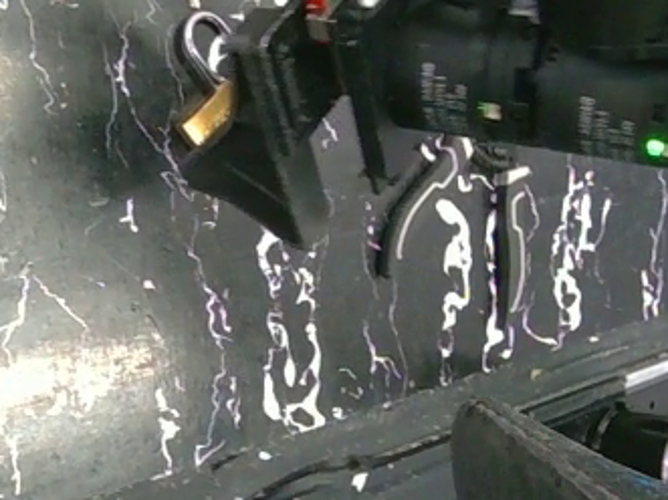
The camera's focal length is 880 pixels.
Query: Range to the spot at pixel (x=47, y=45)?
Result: 38.8 cm
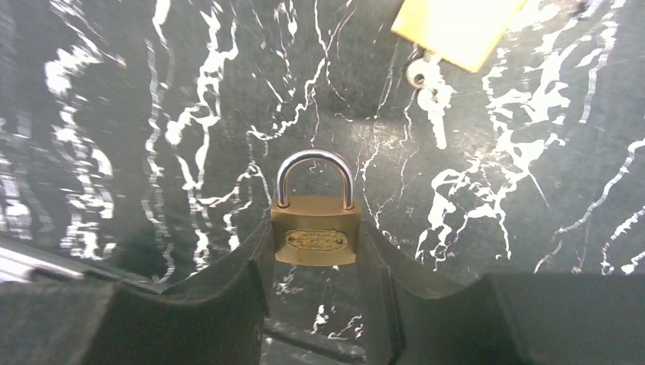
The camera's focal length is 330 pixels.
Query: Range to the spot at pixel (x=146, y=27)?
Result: 23.3 cm
